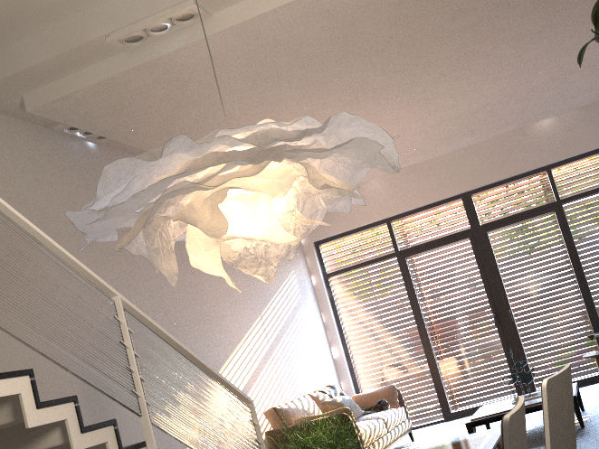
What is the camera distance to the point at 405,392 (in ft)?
36.0

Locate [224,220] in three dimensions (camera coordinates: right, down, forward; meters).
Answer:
(-0.22, -0.01, 2.40)

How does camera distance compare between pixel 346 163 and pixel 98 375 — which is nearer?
pixel 346 163

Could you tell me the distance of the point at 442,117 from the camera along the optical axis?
8.79m

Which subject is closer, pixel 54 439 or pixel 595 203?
pixel 54 439

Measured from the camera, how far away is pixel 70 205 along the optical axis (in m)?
6.43

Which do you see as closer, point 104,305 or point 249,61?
point 104,305

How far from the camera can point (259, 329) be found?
9.09 meters

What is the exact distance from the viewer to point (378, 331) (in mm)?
11173

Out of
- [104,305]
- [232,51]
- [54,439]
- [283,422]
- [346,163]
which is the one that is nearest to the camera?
[346,163]

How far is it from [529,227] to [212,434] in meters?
6.54

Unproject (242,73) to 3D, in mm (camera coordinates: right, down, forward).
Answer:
(-427, -1133, 6092)

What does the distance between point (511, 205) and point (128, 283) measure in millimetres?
5825

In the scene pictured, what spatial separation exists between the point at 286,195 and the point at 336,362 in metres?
8.72

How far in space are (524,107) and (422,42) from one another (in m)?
3.34

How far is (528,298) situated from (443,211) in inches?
65.0

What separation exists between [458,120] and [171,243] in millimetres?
6863

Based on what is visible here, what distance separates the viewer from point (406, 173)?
36.3 ft

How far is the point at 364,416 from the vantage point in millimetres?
9084

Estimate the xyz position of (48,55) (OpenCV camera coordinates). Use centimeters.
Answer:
(-162, -110, 535)

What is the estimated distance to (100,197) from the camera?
249 cm

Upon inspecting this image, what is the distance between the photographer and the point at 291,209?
285 centimetres

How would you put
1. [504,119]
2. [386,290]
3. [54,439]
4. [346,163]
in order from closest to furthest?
[346,163] → [54,439] → [504,119] → [386,290]
